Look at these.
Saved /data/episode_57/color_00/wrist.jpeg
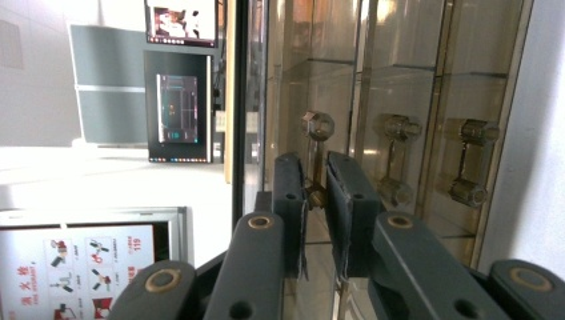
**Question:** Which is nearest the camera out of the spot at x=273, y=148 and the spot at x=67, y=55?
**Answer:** the spot at x=273, y=148

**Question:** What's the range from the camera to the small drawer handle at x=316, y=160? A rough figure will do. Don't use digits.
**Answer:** ten centimetres

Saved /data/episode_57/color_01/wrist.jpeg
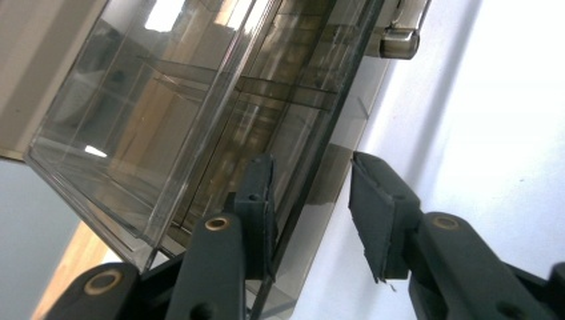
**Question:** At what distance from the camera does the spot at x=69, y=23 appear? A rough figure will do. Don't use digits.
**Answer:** one hundred two centimetres

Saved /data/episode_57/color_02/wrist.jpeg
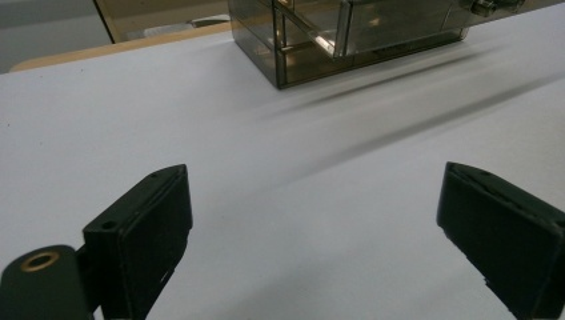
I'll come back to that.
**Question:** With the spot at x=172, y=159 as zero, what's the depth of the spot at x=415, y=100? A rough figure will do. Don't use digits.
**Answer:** four centimetres

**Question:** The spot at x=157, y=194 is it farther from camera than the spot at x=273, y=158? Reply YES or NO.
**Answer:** NO

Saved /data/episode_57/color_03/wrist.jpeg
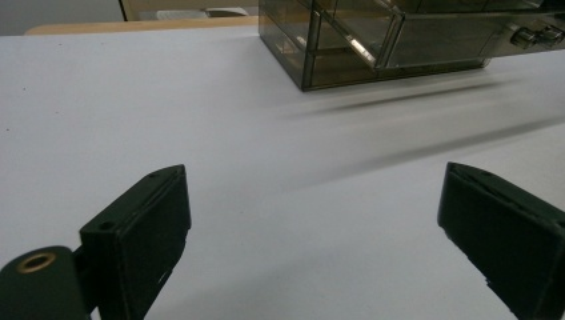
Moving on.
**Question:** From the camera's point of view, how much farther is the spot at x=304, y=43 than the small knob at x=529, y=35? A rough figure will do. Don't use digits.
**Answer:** six centimetres

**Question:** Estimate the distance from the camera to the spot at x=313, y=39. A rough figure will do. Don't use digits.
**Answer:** twenty-three centimetres

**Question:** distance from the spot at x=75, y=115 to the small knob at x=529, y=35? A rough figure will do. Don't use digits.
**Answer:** thirty-one centimetres

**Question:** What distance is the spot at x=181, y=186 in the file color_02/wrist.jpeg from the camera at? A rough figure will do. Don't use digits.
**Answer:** nine centimetres

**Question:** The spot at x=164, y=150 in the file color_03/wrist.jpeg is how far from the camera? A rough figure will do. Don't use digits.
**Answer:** twenty centimetres

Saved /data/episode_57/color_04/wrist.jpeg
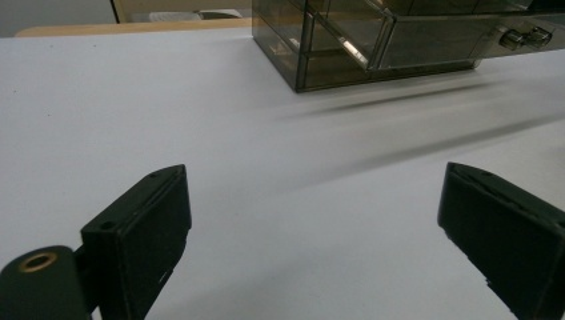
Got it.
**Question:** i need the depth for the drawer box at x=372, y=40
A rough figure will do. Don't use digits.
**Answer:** sixteen centimetres

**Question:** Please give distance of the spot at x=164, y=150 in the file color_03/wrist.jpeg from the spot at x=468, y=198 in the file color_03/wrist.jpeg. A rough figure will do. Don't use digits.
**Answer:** eighteen centimetres

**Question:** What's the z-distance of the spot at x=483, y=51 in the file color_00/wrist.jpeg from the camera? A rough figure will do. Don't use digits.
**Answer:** eleven centimetres

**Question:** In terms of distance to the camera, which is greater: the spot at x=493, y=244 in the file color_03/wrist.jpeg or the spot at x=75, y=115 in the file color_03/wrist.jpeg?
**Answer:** the spot at x=75, y=115 in the file color_03/wrist.jpeg

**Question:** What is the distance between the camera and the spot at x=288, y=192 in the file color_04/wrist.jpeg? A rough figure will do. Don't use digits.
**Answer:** eighteen centimetres

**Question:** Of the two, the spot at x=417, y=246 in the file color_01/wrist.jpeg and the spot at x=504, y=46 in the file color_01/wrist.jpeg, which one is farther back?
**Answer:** the spot at x=504, y=46 in the file color_01/wrist.jpeg

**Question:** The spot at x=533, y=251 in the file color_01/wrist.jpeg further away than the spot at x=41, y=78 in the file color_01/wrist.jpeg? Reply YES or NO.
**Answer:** NO

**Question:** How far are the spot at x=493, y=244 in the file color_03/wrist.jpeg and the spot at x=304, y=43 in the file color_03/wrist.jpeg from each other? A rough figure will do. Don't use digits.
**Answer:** twenty centimetres

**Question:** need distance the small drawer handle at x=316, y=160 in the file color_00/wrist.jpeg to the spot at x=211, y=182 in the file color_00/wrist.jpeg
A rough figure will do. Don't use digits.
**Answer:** one hundred thirty-seven centimetres

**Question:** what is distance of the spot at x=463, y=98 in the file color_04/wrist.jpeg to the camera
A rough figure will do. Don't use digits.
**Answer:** twenty-eight centimetres

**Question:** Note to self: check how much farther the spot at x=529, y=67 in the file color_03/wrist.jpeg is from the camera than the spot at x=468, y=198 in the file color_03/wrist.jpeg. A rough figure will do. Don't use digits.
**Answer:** twenty-seven centimetres

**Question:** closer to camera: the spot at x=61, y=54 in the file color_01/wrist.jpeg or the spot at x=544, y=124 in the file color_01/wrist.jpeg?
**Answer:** the spot at x=544, y=124 in the file color_01/wrist.jpeg

